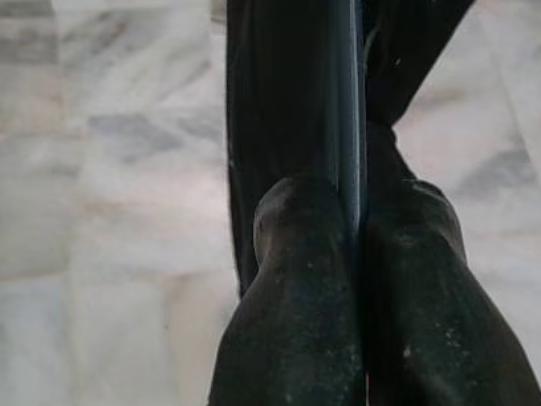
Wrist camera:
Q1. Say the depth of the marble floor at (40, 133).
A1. Approximately 102.6 cm.

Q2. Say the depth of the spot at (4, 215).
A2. Approximately 94.4 cm.

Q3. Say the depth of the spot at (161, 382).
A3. Approximately 80.9 cm.

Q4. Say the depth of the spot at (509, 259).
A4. Approximately 88.7 cm.

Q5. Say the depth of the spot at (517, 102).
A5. Approximately 106.2 cm.

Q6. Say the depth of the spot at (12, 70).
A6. Approximately 110.9 cm.

